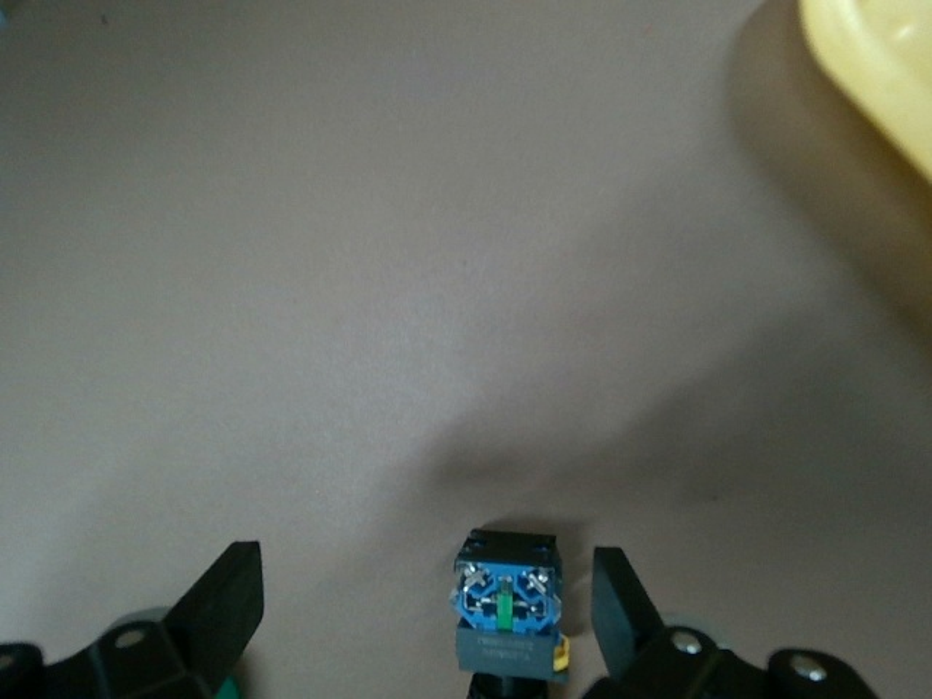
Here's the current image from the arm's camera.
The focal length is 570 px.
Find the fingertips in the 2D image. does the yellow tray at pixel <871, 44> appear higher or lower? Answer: In the 2D image, the yellow tray at pixel <871, 44> appears higher than the fingertips.
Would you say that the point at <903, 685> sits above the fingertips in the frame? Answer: No.
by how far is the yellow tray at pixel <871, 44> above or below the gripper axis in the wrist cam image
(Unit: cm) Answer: 14.4cm up relative to the gripper axis.
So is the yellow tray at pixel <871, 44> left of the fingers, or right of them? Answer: Right.
